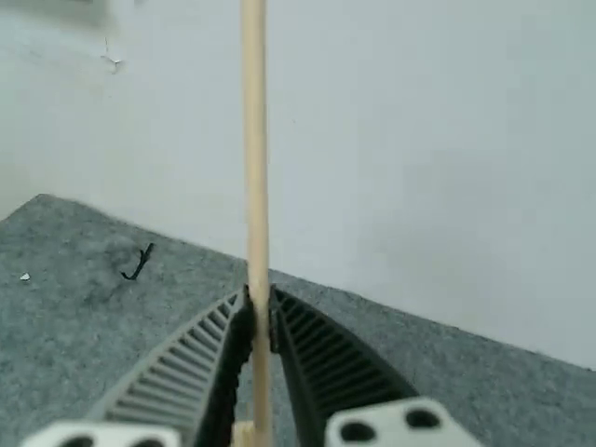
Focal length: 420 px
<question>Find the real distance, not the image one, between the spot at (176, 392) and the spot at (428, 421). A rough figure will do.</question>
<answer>0.05 meters</answer>
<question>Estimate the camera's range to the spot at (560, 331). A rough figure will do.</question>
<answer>0.37 meters</answer>
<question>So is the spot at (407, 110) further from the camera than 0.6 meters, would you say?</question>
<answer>no</answer>
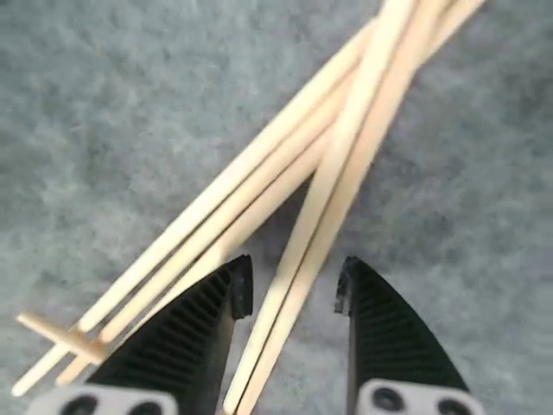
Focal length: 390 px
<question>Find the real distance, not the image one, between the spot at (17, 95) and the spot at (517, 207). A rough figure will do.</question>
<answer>0.14 meters</answer>
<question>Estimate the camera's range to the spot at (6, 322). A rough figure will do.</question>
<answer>0.15 meters</answer>
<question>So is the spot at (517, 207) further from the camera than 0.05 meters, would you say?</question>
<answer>yes</answer>
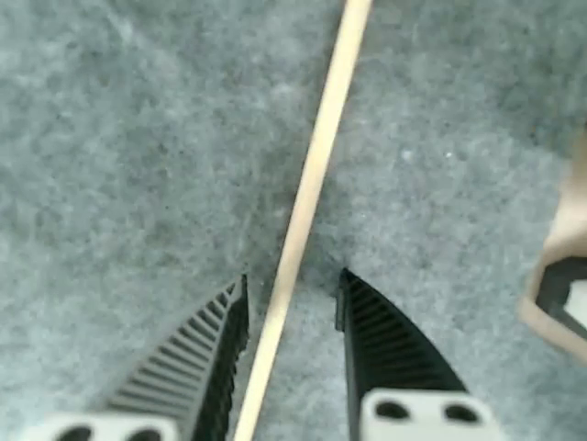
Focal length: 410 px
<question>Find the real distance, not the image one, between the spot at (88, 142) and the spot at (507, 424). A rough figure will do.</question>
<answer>0.17 meters</answer>
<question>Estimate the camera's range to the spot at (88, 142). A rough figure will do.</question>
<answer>0.12 meters</answer>
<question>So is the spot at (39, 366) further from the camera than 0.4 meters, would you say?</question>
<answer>no</answer>
